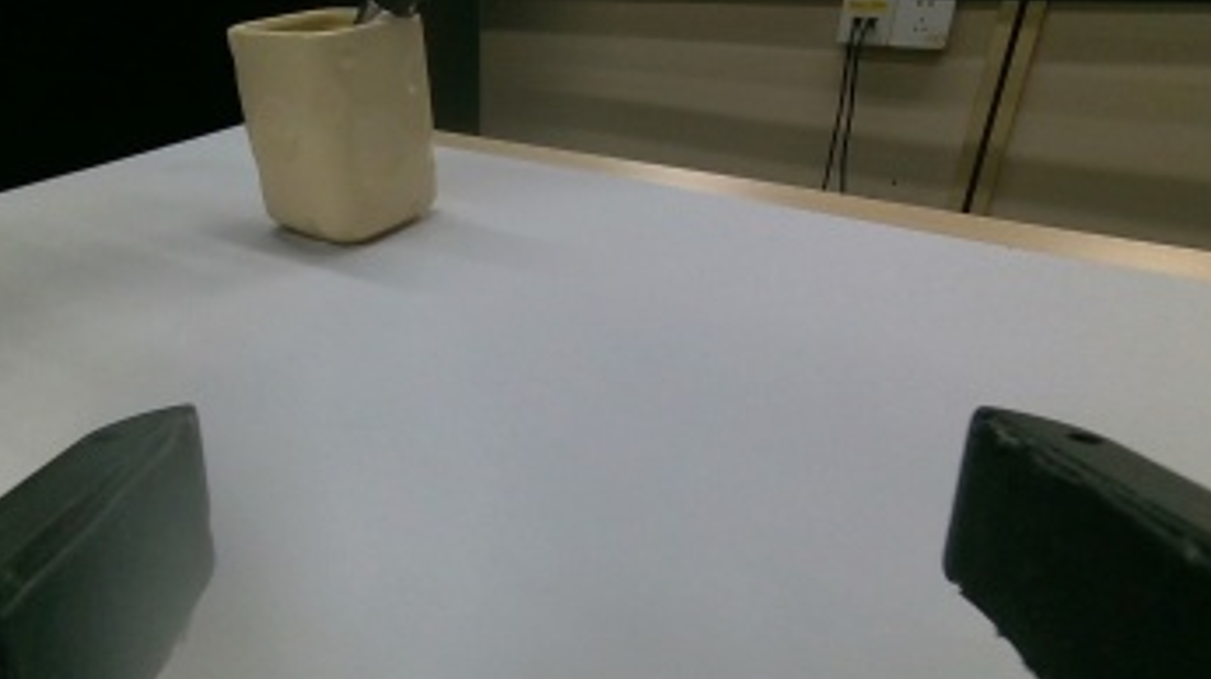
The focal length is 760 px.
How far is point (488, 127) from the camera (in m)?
1.807
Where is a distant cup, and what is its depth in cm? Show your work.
Pixel: (334, 120)
Opposite edges: (250, 138), (433, 112)
Apparent size = √((433 - 250)² + (138 - 112)²) = 185 px
Physical size ≈ 9.9 cm
Distance = focal length · physical size / apparent size = 760 · 9.9 / 185 = 40.7 cm
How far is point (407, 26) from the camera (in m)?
0.383
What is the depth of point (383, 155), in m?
0.399
